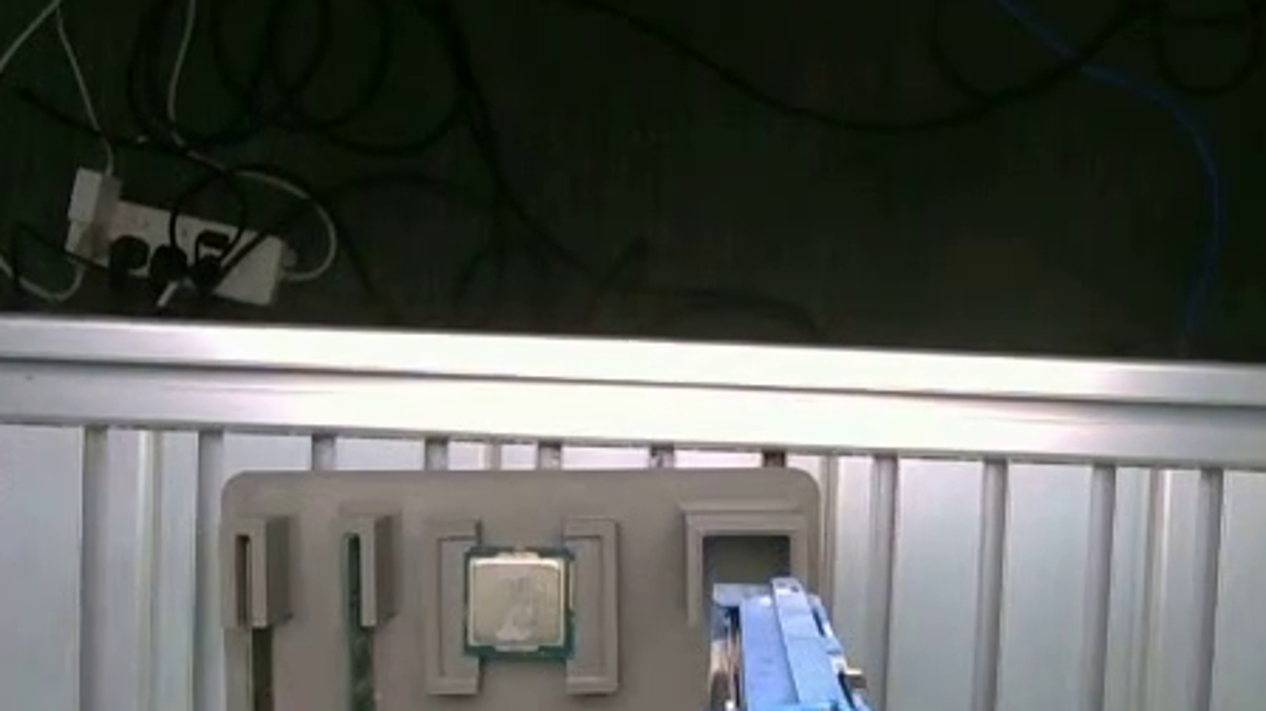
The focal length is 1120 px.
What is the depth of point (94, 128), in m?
1.174
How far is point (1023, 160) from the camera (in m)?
1.201
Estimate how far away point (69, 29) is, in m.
1.170
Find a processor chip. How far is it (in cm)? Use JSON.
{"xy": [522, 587], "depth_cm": 37.3}
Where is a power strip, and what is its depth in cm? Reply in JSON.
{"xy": [106, 213], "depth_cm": 115.9}
